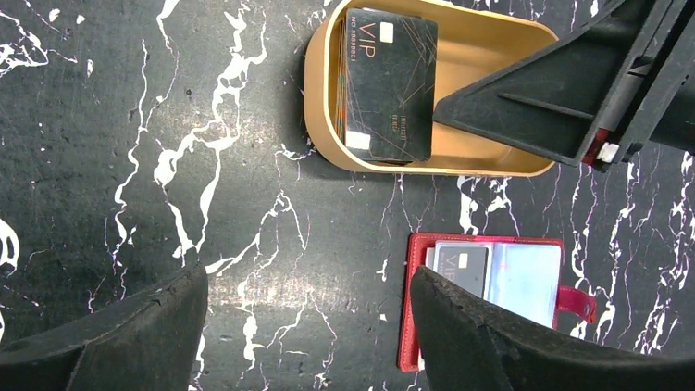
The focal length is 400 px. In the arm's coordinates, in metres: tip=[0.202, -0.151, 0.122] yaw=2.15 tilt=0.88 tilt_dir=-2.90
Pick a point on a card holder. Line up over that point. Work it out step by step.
Card holder: pixel (576, 301)
Spot straight below the gripper: (244, 244)
Gap right in the picture ≈ 0.279 m
Gap up in the picture ≈ -0.057 m
Picture right, in the arm's axes = (cos(yaw), sin(yaw)) = (cos(2.15), sin(2.15)) = (-0.547, 0.837)
Picture up, in the arm's axes = (-sin(yaw), cos(yaw)) = (-0.837, -0.547)
Move = gap right * picture right + gap up * picture up = 0.279 * (-0.547, 0.837) + (-0.057) * (-0.837, -0.547) = (-0.105, 0.265) m
New position = tip + move = (0.202, -0.151) + (-0.105, 0.265) = (0.097, 0.114) m
Distance to move = sqrt((-0.105)^2 + 0.265^2) = 0.285 m
Lined up already (within 0.02 m)? 0.285 >= 0.02, so no
